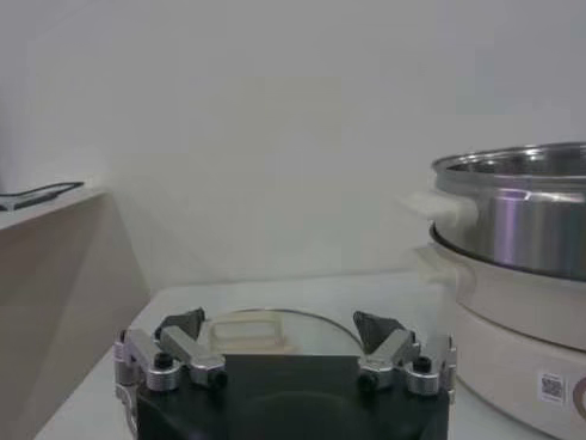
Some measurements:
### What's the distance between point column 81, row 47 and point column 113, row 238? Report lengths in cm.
Estimated: 33.5 centimetres.

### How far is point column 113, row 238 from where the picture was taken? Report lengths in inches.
It's roughly 27.9 inches from the lens.

